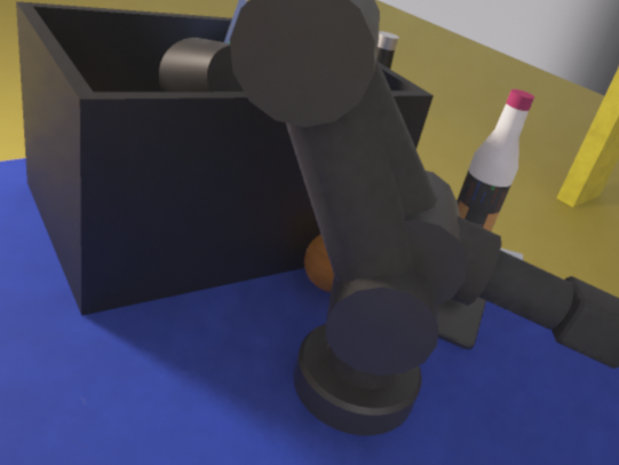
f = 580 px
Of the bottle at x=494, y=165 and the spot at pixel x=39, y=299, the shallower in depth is the spot at pixel x=39, y=299.
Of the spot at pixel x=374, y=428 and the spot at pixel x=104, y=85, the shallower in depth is the spot at pixel x=374, y=428.
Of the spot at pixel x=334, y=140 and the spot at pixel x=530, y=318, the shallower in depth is the spot at pixel x=334, y=140.
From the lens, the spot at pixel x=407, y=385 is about 52 cm away.
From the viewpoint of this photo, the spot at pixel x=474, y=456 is 51 cm away.
